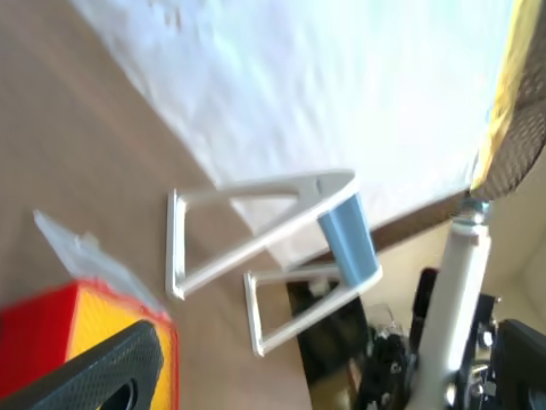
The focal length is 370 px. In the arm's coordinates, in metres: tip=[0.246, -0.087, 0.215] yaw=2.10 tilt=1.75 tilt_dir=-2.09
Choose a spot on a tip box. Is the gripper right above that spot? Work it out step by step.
Tip box: at (64, 330)
Where the gripper would land: left of the image
Error right in the image ≈ -0.024 m (measured parallel to the ground, though from here the point appears right of the landing spot)
Error up in the image ≈ 0.126 m
Image right, in the arm's axes = (cos(yaw), sin(yaw)) = (cos(2.10), sin(2.10)) = (-0.505, 0.863)
Image up, in the arm's axes = (-sin(yaw), cos(yaw)) = (-0.863, -0.505)
Move = error right × image right + error up × image up = -0.024 × (-0.505, 0.863) + 0.126 × (-0.863, -0.505) = (-0.097, -0.084) m
Target = tip + move = (0.246, -0.087) + (-0.097, -0.084) = (0.149, -0.171) m
Length of the move = √((-0.097)² + (-0.084)²) = 0.128 m
Lined up (within 0.02 m)? 0.128 ≥ 0.02, so no
